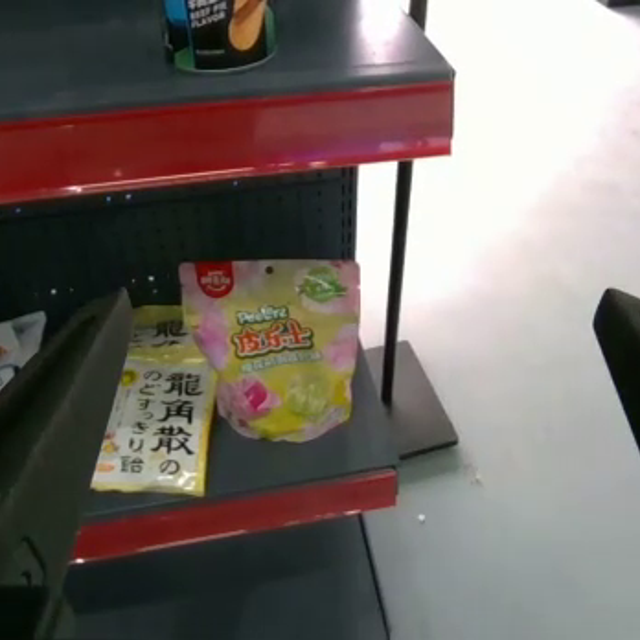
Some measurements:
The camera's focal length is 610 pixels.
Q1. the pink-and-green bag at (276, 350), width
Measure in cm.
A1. 15.8 cm

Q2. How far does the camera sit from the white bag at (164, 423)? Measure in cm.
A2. 65.5 cm

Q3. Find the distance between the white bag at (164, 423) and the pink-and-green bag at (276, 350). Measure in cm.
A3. 15.9 cm

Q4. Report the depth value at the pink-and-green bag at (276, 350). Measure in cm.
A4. 60.0 cm

